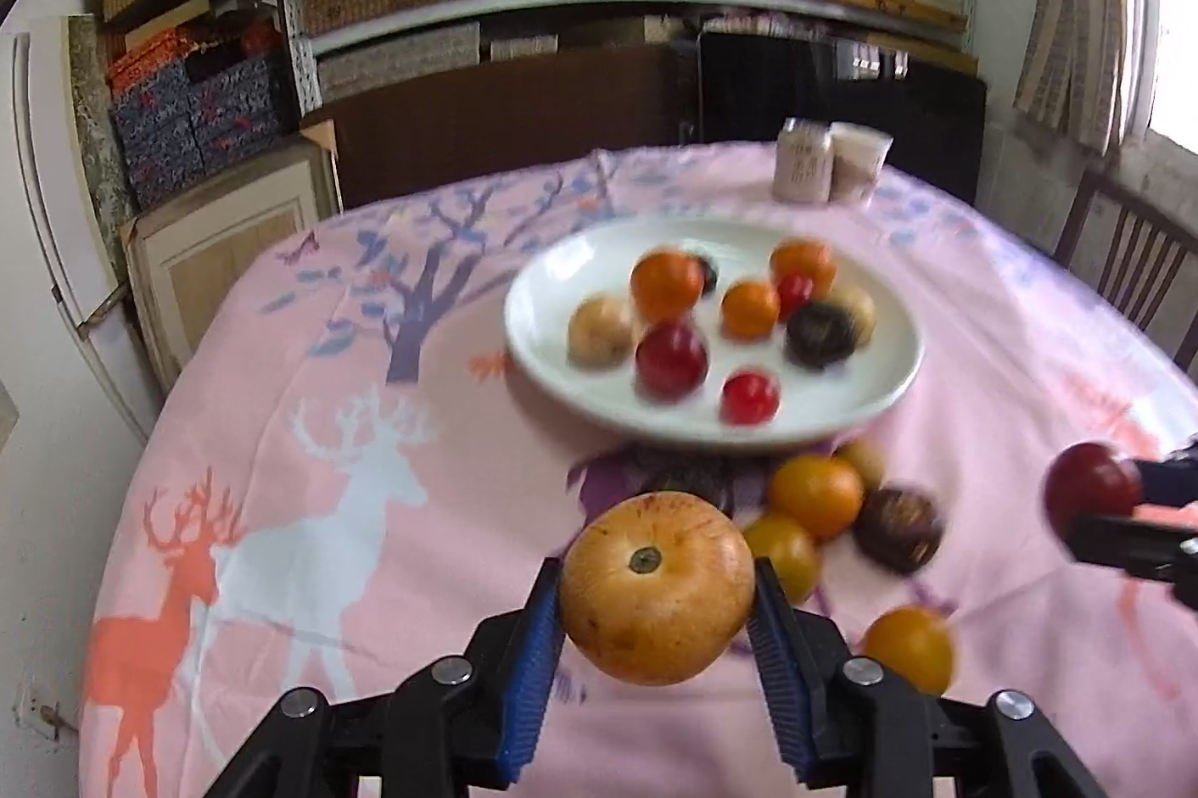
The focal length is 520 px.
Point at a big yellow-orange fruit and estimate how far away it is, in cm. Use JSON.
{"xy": [655, 583], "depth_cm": 10.0}
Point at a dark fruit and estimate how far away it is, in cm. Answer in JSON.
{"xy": [900, 527], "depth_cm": 20.4}
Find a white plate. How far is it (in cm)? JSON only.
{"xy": [528, 312], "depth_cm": 30.3}
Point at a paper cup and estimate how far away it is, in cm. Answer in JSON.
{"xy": [858, 147], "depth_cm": 47.3}
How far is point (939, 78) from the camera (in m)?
1.063
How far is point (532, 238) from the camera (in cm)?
45.4
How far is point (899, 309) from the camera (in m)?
0.307
